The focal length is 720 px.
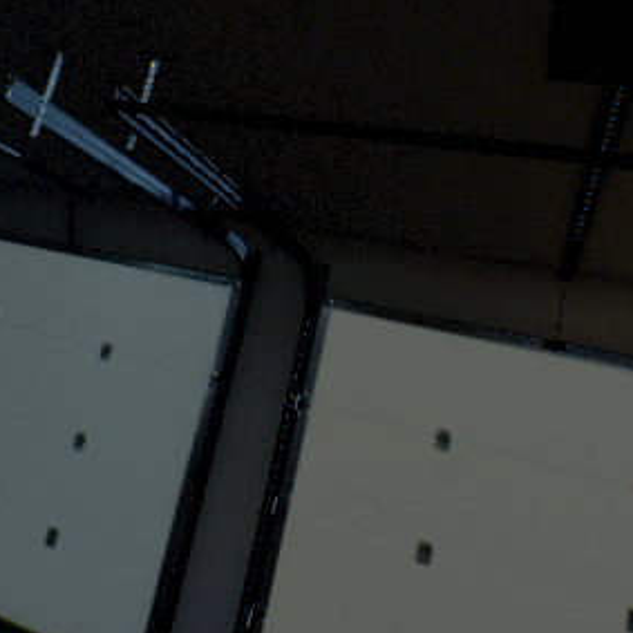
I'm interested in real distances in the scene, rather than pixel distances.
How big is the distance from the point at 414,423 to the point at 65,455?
6.58ft

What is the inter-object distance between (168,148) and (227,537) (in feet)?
7.98

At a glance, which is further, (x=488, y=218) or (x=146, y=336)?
(x=146, y=336)

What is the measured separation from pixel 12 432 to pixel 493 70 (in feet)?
12.2

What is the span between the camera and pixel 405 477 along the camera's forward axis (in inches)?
149

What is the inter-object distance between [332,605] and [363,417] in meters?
0.88

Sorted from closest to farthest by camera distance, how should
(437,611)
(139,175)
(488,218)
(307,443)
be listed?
(139,175), (488,218), (437,611), (307,443)

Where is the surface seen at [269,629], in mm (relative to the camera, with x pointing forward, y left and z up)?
(3858, 253, -1471)

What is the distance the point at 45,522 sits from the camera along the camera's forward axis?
4.24m

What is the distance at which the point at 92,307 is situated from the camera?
4.37m

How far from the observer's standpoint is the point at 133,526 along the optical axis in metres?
4.10

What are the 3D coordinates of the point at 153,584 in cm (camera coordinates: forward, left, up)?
(403, 87, -135)

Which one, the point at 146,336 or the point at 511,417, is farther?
the point at 146,336

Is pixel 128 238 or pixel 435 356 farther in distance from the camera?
pixel 128 238

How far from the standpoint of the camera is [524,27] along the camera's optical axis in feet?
4.86

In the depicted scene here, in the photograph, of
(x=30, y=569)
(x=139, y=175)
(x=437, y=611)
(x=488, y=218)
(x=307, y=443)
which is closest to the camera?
(x=139, y=175)

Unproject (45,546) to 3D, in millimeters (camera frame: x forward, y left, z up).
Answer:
(4216, 1527, -1238)

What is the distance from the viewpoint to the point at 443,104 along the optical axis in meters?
1.96

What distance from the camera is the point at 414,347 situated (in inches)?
152

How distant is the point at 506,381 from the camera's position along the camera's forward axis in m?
3.73

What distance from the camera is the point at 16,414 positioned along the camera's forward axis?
4.39 metres

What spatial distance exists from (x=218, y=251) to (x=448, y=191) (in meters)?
1.84

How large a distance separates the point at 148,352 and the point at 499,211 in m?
2.26
